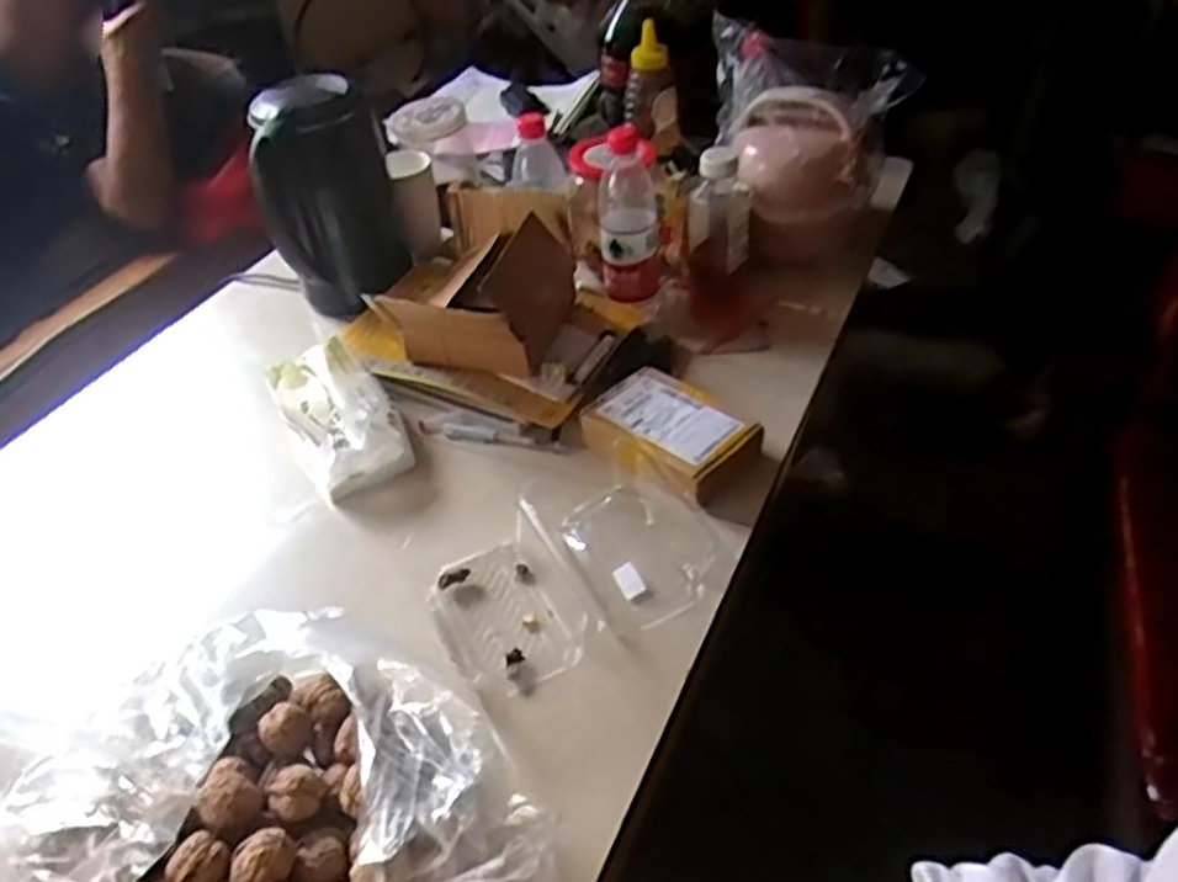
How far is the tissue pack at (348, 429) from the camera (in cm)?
91.3
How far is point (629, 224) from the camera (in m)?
0.974
